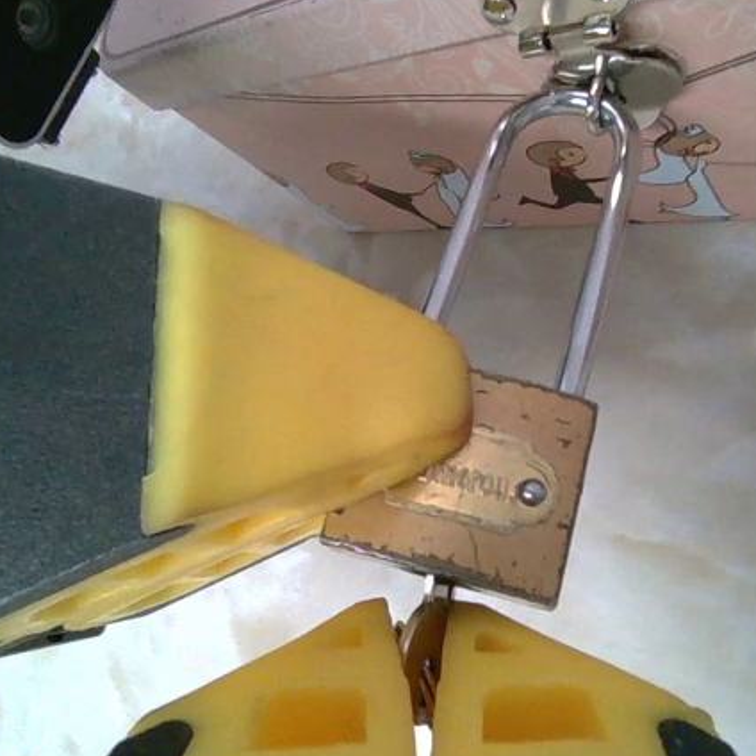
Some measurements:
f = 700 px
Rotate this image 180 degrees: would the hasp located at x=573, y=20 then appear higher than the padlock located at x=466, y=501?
no
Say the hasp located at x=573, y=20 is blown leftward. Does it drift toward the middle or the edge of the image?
the middle
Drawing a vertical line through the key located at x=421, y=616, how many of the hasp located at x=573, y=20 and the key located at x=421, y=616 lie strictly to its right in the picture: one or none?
one
